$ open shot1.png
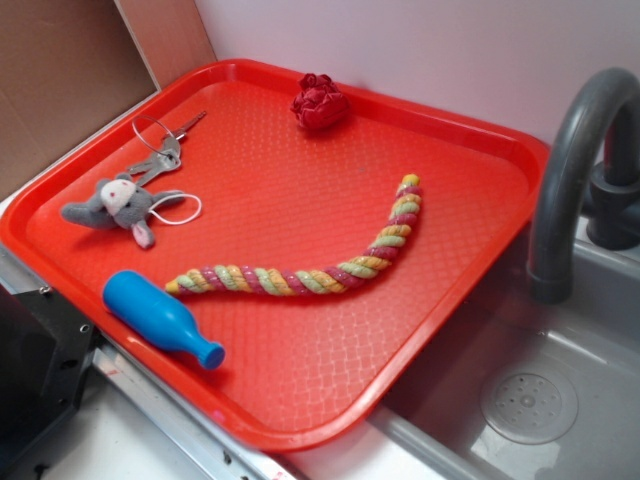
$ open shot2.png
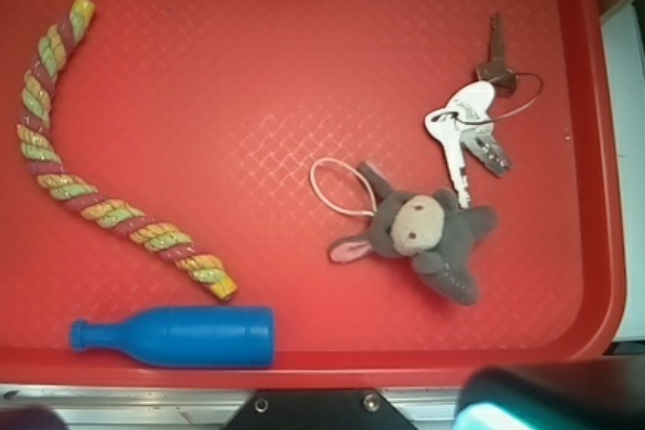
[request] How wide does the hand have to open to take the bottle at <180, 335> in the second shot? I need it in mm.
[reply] 32 mm
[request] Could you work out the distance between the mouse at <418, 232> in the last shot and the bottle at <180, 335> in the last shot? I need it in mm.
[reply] 135 mm
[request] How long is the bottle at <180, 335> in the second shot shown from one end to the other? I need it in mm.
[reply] 109 mm
